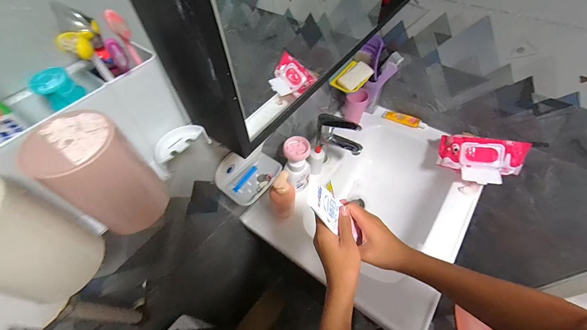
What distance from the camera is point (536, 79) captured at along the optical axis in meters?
0.60

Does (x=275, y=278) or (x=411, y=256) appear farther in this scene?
(x=275, y=278)

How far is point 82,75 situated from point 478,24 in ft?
2.45

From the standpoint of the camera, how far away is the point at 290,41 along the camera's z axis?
968mm

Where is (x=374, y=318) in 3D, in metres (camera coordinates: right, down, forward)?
(0.166, 0.316, 0.553)

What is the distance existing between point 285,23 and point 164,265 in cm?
82.6

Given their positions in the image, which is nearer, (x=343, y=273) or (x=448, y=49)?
(x=343, y=273)

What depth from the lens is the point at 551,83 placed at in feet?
1.93

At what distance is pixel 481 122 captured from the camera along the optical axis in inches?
29.16

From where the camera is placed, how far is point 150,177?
11.15 inches

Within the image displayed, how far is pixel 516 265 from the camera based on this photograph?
3.036 ft

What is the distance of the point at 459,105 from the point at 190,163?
28.24 inches

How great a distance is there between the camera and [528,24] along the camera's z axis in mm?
548

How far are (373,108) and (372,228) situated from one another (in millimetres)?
582

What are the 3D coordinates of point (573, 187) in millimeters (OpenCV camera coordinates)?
(728, 58, 699)

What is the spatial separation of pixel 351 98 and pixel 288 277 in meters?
0.71

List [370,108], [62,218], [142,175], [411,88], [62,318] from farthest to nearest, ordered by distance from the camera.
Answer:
1. [370,108]
2. [411,88]
3. [62,318]
4. [142,175]
5. [62,218]

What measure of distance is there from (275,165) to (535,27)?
0.60m

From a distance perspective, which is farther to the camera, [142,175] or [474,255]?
[474,255]

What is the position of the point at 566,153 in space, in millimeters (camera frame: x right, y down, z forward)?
(671, -28, 659)

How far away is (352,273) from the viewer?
1.219ft

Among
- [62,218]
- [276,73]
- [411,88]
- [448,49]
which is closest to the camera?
[62,218]

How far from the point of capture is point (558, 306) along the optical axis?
0.31m
